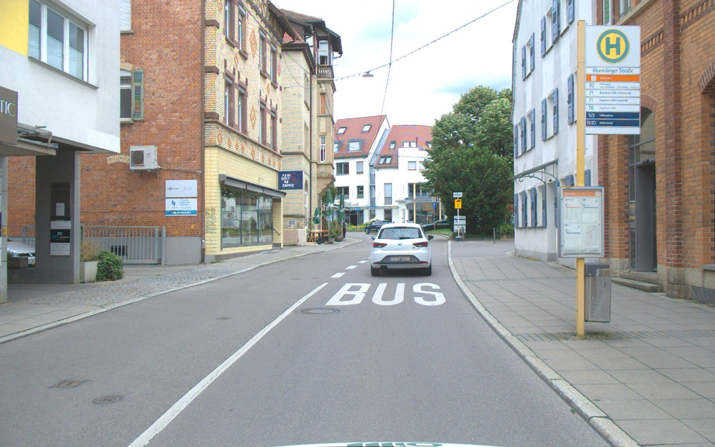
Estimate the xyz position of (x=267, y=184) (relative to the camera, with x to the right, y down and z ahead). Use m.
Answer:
(-4.59, -1.58, 28.68)

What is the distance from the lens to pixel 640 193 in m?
13.5

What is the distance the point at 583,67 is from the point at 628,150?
704 centimetres

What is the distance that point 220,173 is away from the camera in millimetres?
22112

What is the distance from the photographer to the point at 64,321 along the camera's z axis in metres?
9.54

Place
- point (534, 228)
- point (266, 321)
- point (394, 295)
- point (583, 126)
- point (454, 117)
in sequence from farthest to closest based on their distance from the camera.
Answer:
point (454, 117) → point (534, 228) → point (394, 295) → point (266, 321) → point (583, 126)

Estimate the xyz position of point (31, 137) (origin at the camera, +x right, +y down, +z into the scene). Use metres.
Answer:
(-5.86, -1.38, 10.62)

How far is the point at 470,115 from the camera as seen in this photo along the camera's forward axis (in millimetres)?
59203

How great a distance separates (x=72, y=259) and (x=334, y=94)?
110 feet

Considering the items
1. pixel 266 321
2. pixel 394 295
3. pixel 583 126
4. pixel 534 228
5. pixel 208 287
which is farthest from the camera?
pixel 534 228

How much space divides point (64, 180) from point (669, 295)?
1373 cm

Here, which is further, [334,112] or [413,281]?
[334,112]

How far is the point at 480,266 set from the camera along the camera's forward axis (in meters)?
18.5

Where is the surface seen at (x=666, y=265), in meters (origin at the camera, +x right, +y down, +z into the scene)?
(5.96, 0.86, 11.81)

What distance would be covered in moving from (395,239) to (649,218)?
6224mm

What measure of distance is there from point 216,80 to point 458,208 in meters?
22.4

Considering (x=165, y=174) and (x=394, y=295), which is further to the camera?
(x=165, y=174)

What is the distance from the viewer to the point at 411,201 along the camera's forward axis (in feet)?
242

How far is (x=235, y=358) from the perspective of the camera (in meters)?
6.83

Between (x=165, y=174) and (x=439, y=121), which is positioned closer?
(x=165, y=174)

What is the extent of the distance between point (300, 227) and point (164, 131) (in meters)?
16.5

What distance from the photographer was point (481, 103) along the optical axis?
59.2 meters

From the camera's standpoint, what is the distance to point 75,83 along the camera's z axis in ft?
43.0
